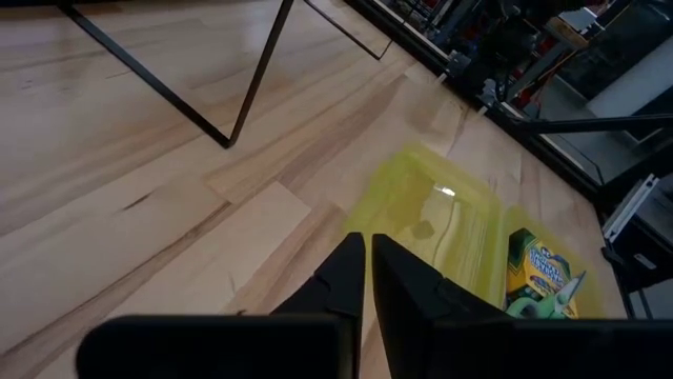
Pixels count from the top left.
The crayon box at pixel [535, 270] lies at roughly thirty-six centimetres from the camera.
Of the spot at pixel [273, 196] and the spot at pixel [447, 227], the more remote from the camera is the spot at pixel [447, 227].
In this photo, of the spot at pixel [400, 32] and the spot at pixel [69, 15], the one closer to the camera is the spot at pixel [69, 15].
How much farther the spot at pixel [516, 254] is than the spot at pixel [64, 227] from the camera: eighteen centimetres.
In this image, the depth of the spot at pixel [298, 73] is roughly forty-four centimetres.
